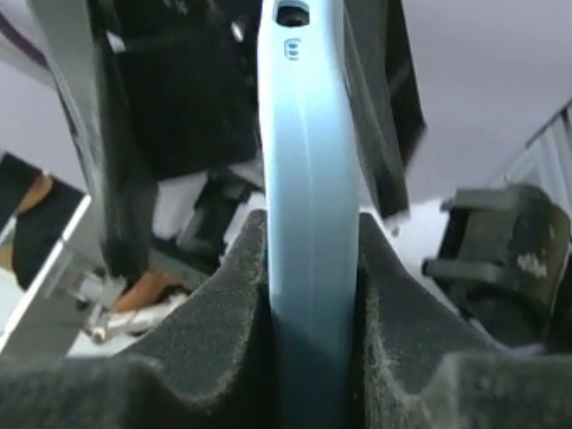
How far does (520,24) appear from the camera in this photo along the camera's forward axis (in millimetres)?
666

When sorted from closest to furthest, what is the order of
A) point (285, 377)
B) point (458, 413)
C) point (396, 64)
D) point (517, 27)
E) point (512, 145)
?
point (458, 413), point (285, 377), point (396, 64), point (517, 27), point (512, 145)

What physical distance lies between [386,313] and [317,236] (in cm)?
1.3

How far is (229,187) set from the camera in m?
0.610

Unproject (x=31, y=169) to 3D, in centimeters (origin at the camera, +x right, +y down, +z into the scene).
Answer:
(-42.4, -7.8, 124.0)

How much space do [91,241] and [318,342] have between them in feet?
4.093

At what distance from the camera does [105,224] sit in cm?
18.3

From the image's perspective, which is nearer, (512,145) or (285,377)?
(285,377)

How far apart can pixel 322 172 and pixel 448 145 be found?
708mm

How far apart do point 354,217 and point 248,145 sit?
16.1cm

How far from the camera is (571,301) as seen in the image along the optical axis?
459mm

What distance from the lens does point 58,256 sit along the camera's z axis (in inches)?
49.35

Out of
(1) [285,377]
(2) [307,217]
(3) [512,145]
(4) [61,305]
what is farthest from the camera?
(4) [61,305]

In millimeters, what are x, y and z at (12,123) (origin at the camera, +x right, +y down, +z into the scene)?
(-389, -131, 1055)

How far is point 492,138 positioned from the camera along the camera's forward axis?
0.760 m

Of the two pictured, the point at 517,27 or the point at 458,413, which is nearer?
the point at 458,413

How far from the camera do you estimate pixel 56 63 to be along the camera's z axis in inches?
8.15

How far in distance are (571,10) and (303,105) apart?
63.6 cm

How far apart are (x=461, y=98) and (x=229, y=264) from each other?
0.661 m

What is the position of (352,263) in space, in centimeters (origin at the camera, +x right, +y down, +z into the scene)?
(0.9, 0.6, 9.4)

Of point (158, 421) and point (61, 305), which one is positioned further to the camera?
point (61, 305)

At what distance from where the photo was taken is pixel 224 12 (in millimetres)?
236

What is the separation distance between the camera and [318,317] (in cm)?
9.4
